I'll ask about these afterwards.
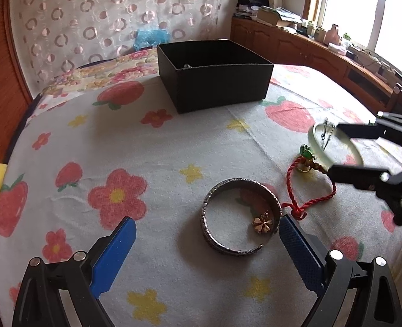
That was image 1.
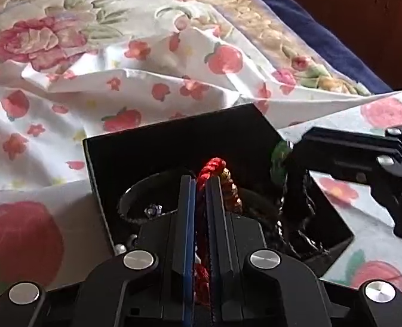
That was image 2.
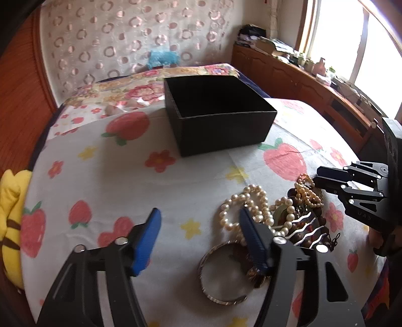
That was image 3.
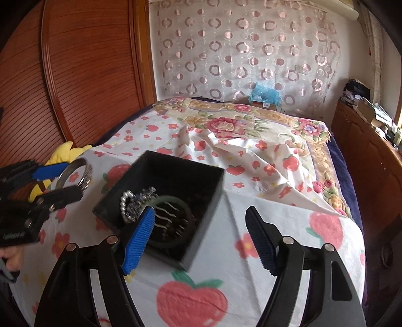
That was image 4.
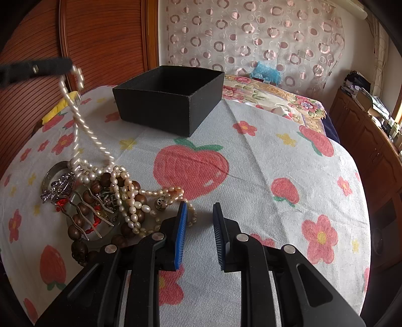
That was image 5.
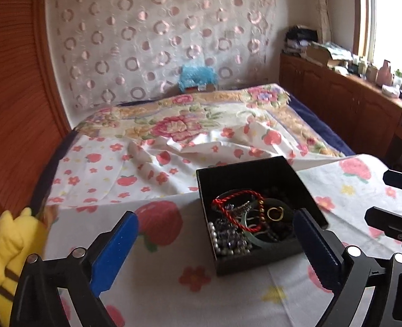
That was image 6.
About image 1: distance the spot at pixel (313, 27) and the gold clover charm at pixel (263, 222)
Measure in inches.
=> 77.9 inches
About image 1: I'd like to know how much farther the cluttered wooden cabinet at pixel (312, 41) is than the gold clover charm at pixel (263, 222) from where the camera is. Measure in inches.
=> 34.7 inches
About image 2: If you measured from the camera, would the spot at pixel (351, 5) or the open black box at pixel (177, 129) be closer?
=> The open black box at pixel (177, 129)
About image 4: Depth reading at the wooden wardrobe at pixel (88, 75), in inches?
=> 23.7 inches
